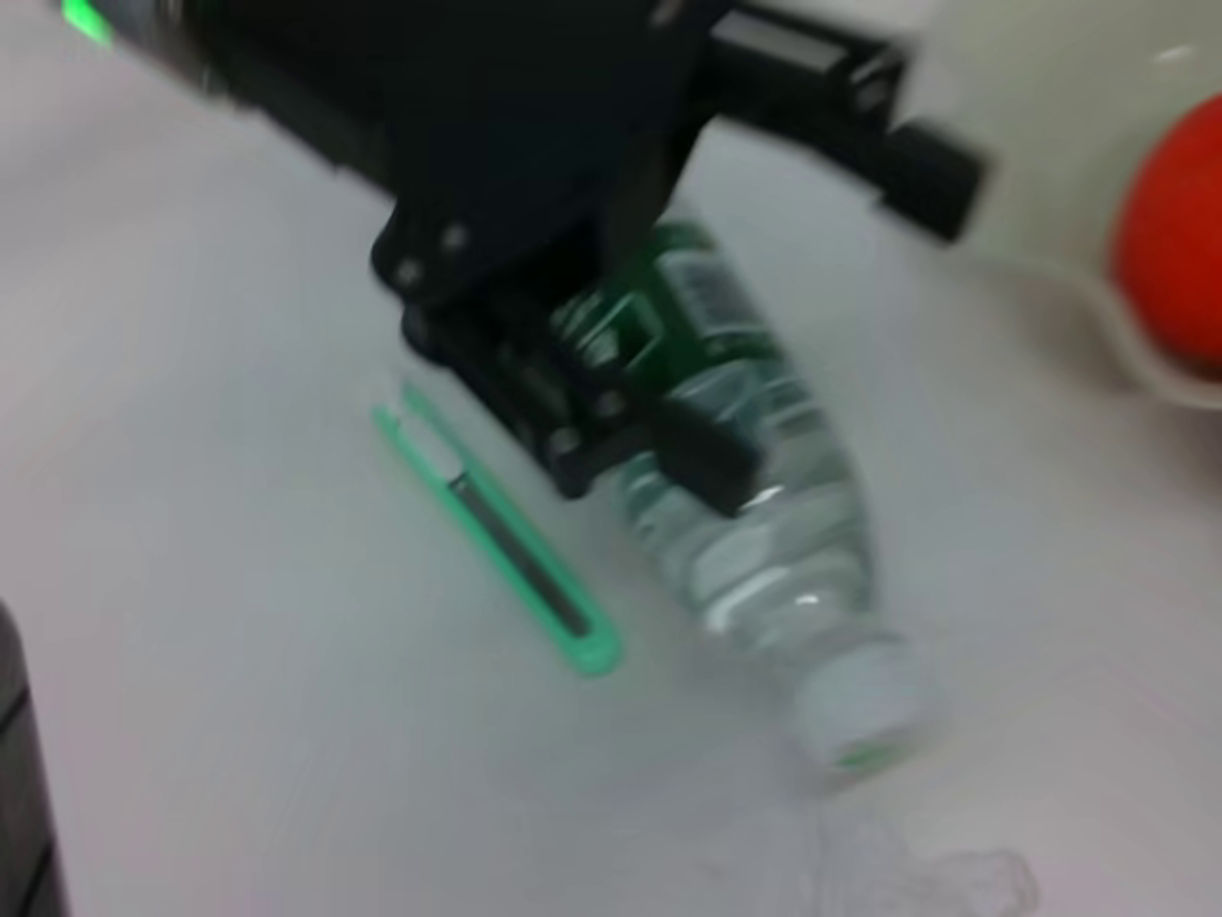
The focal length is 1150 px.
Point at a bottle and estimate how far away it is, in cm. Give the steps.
Location: (774, 581)
Opposite edges: (660, 564), (840, 446)
Span in the image = sqrt((840 - 660)^2 + (564 - 446)^2) = 215 px
True span ≈ 5.5 cm
Depth = focal length * true span / span in the image = 1150 * 5.5 / 215 = 29.4 cm
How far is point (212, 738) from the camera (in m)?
0.334
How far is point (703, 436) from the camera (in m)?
0.184
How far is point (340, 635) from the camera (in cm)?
34.4
